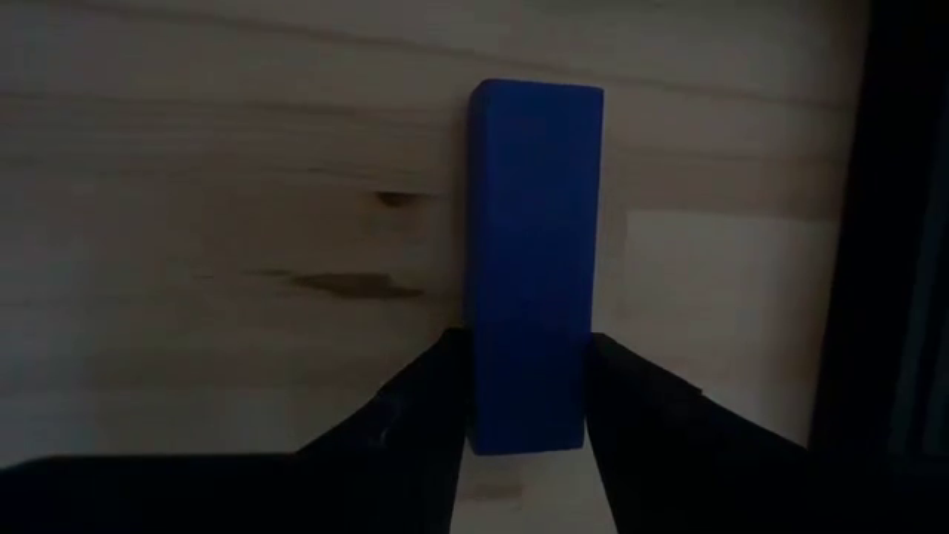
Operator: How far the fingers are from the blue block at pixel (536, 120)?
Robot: About 0.050 m straight-line.
